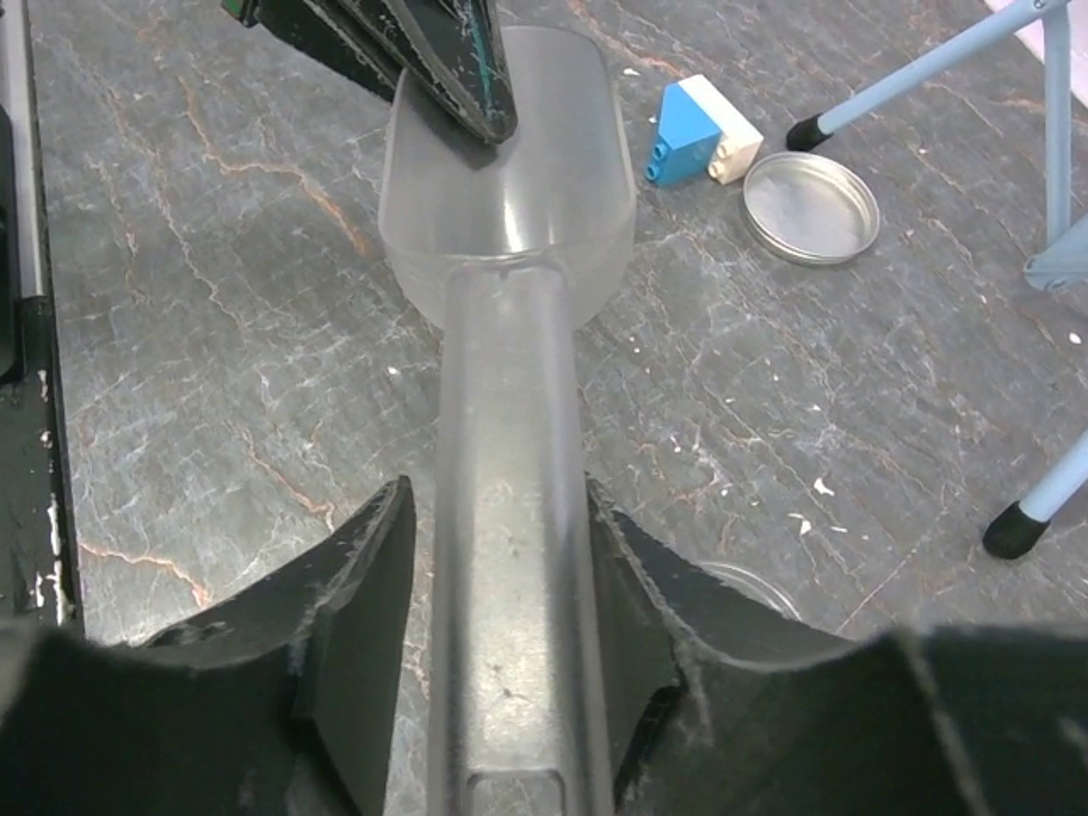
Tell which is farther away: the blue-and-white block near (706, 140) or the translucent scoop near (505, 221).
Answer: The blue-and-white block is more distant.
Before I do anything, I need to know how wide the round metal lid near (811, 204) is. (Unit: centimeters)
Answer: Maybe 8.5cm.
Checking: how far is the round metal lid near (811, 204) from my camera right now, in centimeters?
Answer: It's 45.8cm away.
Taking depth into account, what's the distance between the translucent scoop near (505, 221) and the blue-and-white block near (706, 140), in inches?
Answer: Straight line: 11.9in.
